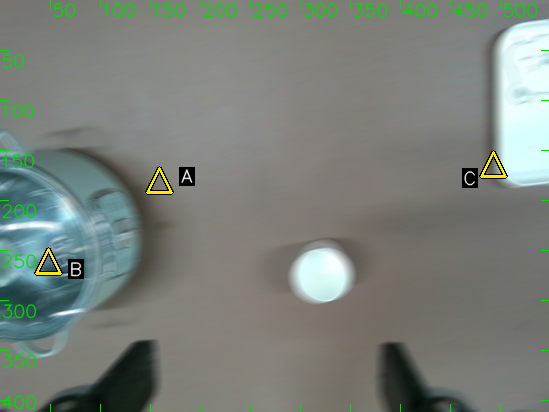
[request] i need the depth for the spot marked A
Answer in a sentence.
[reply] Measured from the camera, the spot marked A is 59.9 cm away.
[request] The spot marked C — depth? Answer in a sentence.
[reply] The spot marked C lies at roughly 54.8 cm from the camera.
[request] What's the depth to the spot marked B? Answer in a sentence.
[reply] The picture puts the spot marked B at a depth of 54.9 cm.
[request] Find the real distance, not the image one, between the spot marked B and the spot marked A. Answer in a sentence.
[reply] A string stretched from the spot marked B to the spot marked A would measure 19.1 cm.
